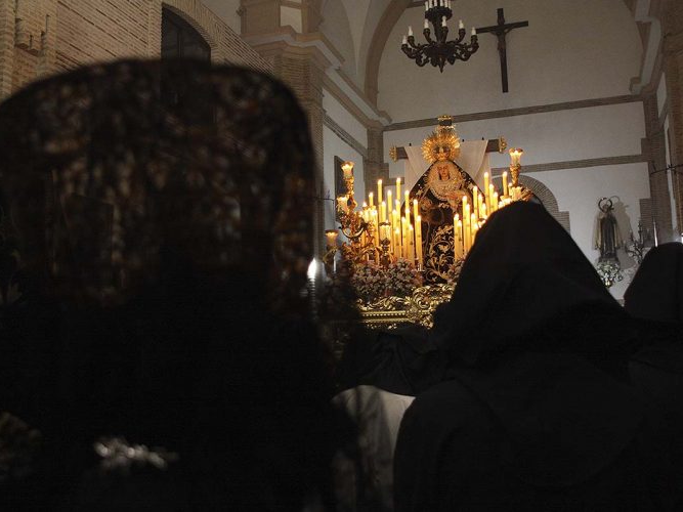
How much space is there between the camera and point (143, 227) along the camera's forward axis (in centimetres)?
90

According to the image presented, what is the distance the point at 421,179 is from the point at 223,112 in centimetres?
865

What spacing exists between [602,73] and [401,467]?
1773cm

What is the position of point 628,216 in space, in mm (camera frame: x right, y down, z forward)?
(7122, -980, 16230)

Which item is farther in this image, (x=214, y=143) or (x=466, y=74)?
(x=466, y=74)

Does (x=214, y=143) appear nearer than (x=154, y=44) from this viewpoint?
Yes

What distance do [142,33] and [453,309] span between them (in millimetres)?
7902

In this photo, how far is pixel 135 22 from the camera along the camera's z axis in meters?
8.28

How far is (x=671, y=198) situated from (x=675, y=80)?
4218 mm

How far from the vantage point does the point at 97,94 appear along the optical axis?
0.94m

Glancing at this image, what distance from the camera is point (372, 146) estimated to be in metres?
18.3

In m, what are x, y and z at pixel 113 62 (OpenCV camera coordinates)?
(-0.34, -0.29, 0.96)

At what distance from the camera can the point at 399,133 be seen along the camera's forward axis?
61.5 feet

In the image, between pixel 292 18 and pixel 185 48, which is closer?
pixel 185 48

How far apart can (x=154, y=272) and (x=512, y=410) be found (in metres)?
0.92

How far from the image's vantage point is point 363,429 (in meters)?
1.06

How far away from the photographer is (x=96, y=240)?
0.91m

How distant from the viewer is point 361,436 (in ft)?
3.42

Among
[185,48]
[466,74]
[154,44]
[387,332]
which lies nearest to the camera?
[387,332]

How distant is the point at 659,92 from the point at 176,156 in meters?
17.0

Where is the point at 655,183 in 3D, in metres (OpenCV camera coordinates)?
(7.73, -1.77, 16.07)

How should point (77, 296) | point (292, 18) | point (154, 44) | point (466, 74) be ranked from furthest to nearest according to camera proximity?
point (466, 74) > point (292, 18) > point (154, 44) > point (77, 296)

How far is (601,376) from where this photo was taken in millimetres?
1559
